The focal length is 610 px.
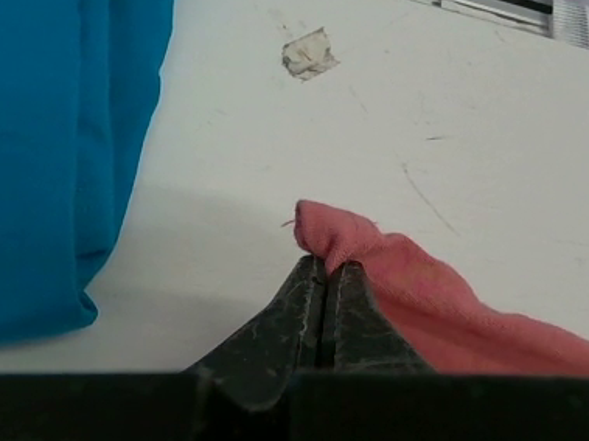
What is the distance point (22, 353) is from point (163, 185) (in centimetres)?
7.5

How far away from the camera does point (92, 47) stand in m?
0.219

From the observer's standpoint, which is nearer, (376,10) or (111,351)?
(111,351)

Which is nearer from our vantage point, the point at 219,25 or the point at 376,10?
the point at 219,25

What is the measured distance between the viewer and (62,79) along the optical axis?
0.674ft

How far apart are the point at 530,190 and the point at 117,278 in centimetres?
18.7

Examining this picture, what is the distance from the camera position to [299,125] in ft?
0.866

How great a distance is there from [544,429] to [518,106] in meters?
0.295

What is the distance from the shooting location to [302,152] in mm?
259

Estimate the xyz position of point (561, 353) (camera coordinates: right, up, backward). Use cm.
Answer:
(11.0, -5.5, -24.2)

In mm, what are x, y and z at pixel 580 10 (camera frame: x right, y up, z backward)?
(178, 131, -360)

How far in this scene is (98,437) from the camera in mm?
34

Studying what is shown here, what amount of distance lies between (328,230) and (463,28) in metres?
0.206

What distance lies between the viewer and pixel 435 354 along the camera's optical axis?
21.4 cm

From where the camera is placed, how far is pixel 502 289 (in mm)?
256

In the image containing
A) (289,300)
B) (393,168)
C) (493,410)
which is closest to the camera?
(493,410)

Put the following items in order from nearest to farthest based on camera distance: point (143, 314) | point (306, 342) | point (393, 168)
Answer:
point (306, 342), point (143, 314), point (393, 168)

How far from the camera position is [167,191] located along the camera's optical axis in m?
0.238

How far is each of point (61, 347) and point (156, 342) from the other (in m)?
0.030

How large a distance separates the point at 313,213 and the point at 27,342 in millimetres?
111

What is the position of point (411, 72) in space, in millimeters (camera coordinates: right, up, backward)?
(57, 72, -291)

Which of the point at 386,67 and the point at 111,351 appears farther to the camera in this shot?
the point at 386,67

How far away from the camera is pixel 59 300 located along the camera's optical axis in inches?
7.20
